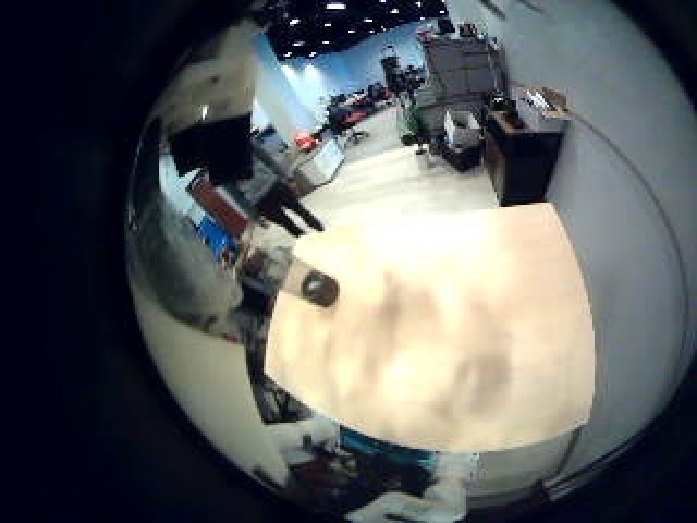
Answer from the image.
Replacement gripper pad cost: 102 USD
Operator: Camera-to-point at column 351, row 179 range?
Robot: 2.36 m
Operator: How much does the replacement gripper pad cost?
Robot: The replacement gripper pad costs 102 USD.
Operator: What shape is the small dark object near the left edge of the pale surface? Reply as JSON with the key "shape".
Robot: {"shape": "round"}
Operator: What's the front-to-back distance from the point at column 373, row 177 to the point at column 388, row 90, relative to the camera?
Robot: 2.32 m
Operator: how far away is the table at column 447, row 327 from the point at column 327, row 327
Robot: 0.41 m
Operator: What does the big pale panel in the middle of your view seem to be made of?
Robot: It seems to be made of light-coloured wood or a wood-look board.
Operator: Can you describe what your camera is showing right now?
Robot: A fisheye view shows a pale tabletop with a small dark object near its left edge, in a cluttered indoor workspace with a light floor, a white wall and ceiling lights in the background.
